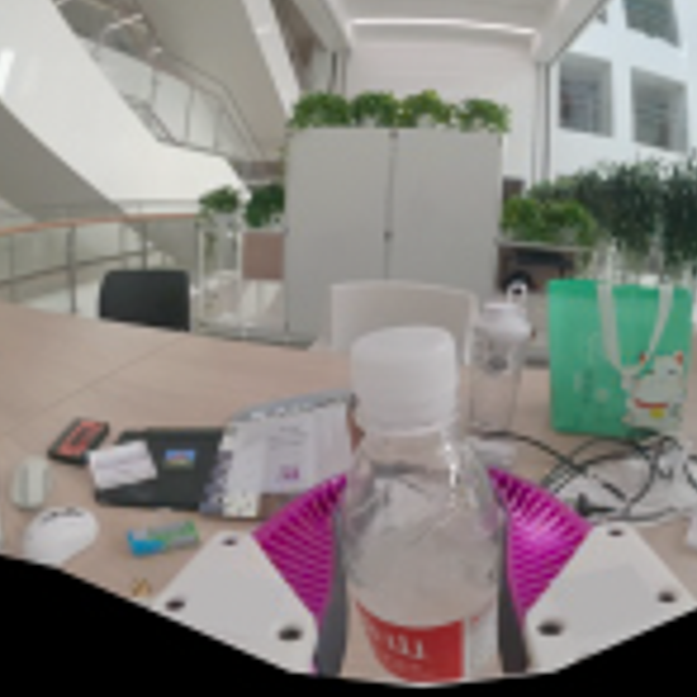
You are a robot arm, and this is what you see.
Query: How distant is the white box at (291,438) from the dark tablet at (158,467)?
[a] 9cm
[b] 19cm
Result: [b]
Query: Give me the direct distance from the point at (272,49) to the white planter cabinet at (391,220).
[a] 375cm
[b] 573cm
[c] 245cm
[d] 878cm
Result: [a]
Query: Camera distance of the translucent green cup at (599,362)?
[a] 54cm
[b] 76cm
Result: [a]
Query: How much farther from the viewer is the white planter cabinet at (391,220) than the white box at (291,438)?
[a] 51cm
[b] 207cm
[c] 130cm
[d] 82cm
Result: [b]
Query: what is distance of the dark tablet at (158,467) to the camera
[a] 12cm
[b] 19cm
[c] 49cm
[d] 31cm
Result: [c]
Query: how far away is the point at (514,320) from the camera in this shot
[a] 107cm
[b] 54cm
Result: [b]
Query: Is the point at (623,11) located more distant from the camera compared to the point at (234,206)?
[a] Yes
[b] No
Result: [a]
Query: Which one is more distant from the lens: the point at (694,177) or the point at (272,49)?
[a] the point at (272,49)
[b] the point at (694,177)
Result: [a]
